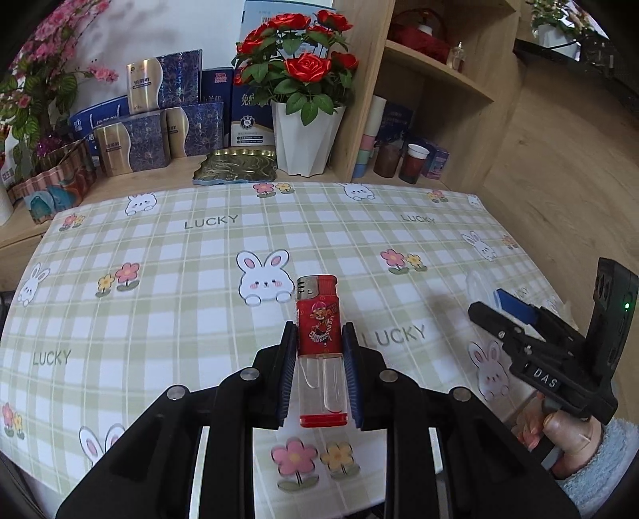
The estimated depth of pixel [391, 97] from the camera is 73.0 centimetres.
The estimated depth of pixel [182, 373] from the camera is 20.8 centimetres.
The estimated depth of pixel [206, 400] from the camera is 6.9 centimetres.
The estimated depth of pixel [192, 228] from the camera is 35.8 centimetres.
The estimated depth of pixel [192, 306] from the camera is 26.6 centimetres.
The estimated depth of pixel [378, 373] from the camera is 8.3 centimetres.
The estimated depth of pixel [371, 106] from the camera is 49.2 centimetres.
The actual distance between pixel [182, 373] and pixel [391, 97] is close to 99.3 centimetres.
